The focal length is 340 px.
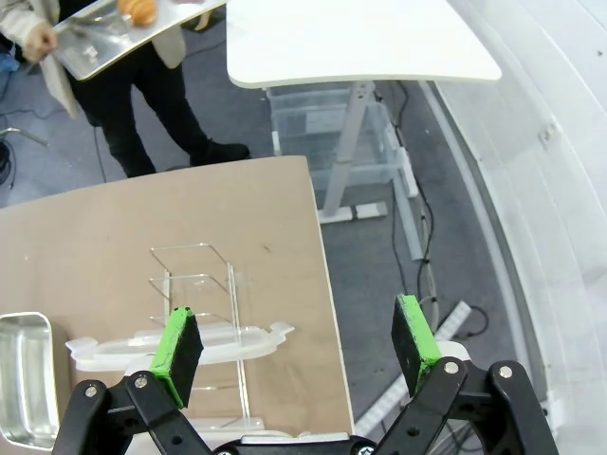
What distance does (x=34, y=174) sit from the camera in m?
1.538

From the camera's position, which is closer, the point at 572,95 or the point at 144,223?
the point at 144,223

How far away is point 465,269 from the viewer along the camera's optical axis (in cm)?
162.0

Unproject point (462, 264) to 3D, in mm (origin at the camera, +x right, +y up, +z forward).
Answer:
(790, -158, 1633)

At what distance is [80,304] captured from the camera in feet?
1.352

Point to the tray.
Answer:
[100,43]

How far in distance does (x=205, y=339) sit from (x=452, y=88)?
6.669 ft

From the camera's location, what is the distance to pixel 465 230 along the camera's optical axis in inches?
67.92

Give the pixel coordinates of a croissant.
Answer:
(138, 10)

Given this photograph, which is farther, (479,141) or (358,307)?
(479,141)

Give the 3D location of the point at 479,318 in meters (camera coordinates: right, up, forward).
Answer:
(0.840, -0.415, 1.506)

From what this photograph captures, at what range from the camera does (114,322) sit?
408mm

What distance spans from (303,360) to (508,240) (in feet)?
5.202

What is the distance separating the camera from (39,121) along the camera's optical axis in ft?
5.670

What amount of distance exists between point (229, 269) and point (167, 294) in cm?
9.2

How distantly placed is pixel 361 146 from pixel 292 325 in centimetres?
155.1

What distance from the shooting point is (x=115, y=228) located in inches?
18.58

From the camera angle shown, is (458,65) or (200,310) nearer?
(200,310)

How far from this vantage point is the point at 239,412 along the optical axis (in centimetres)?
37.7
